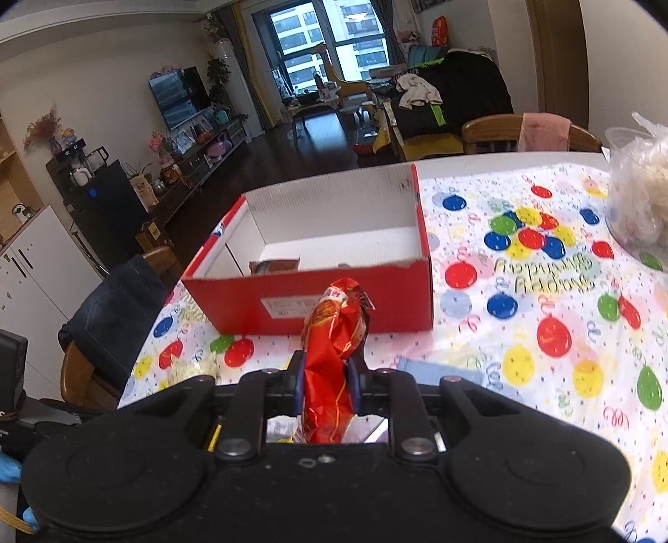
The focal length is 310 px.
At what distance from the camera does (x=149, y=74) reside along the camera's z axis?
8.087ft

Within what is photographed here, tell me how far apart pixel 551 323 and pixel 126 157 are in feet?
10.633

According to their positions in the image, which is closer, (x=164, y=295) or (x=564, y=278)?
(x=564, y=278)

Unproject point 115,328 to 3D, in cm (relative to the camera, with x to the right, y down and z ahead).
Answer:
(-46.2, 9.6, 55.6)

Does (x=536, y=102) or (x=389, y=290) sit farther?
(x=536, y=102)

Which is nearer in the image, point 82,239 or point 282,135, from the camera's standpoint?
point 82,239

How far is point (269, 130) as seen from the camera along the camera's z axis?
4.416 m

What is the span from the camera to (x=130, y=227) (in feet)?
6.718

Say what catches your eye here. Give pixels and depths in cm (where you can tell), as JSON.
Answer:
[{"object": "red snack bag", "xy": [330, 355], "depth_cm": 12.1}, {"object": "clear plastic bag", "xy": [639, 188]}]

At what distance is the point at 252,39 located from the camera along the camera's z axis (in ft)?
11.714

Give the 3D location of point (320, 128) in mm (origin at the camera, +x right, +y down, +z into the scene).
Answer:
(-111, -2055, 3748)

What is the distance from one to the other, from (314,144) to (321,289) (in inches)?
133.78

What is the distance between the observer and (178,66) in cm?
292.7

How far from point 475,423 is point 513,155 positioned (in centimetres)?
72.2

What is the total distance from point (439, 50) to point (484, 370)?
3.218 metres

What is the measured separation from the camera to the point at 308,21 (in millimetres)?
3526

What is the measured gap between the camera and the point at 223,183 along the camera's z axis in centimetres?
317.4

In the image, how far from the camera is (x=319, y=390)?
0.118 metres
